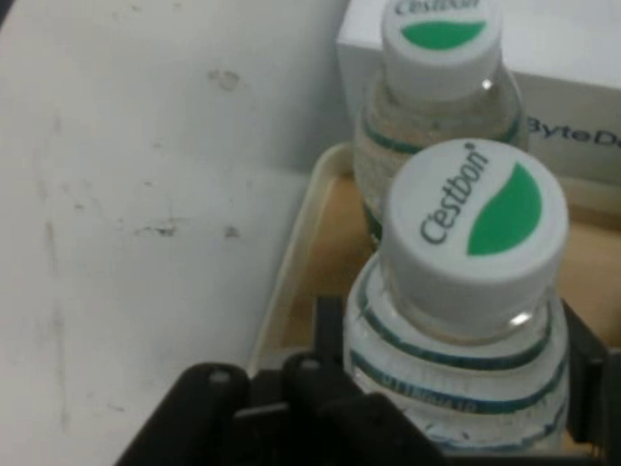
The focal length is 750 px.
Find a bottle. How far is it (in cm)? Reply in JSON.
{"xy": [444, 85], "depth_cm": 19.8}
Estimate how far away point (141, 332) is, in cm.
37.2
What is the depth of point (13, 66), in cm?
45.7
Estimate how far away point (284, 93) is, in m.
0.420
